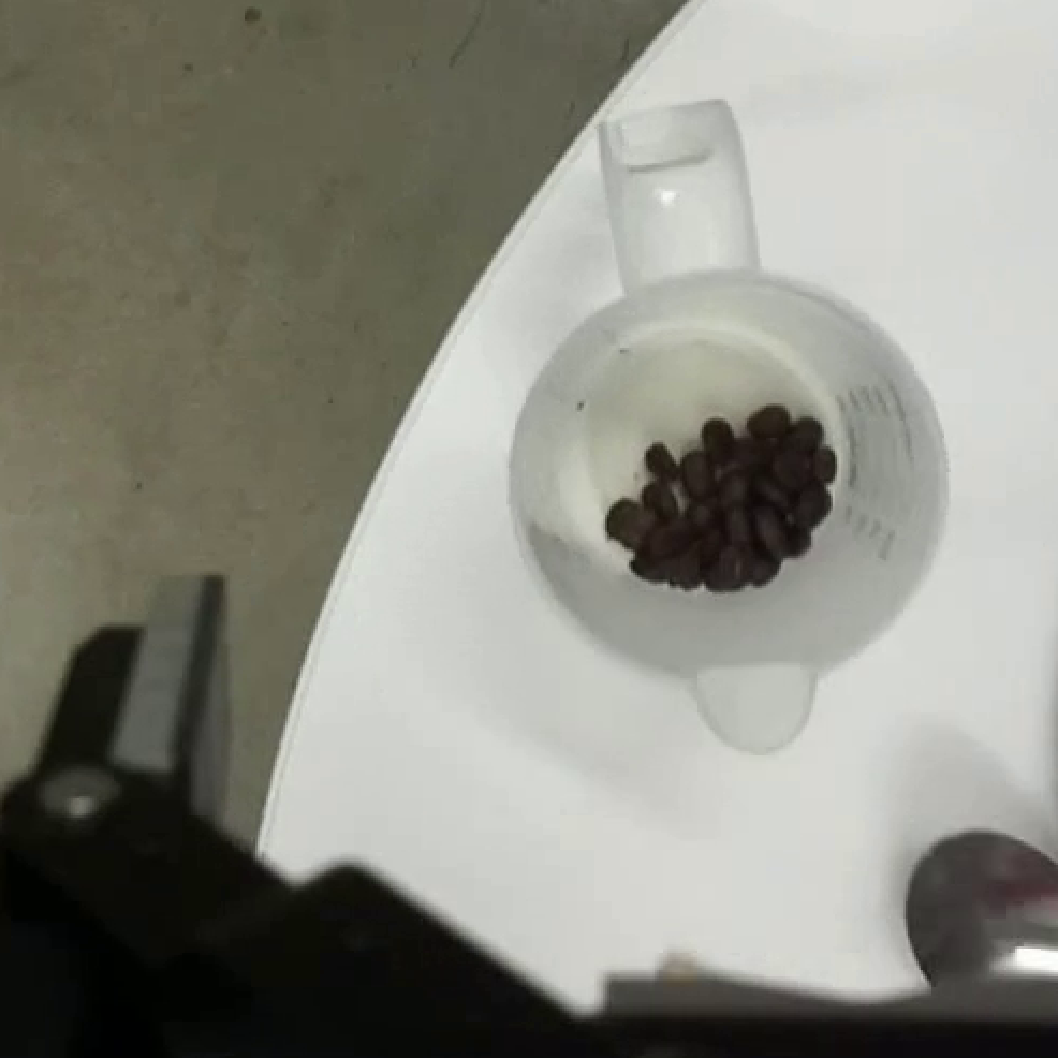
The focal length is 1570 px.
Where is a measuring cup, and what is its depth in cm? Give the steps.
Position in the image: (887, 488)
Edge pixels: (527, 552), (861, 318)
Apparent size = √((861 − 527)² + (552 − 318)²) = 408 px
Actual size ≈ 9.8 cm
Distance from the camera = focal length × actual size ÷ apparent size = 1570 × 9.8 ÷ 408 = 37.7 cm
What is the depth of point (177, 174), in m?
1.159
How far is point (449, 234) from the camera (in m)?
1.127
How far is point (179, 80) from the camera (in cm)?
115.3
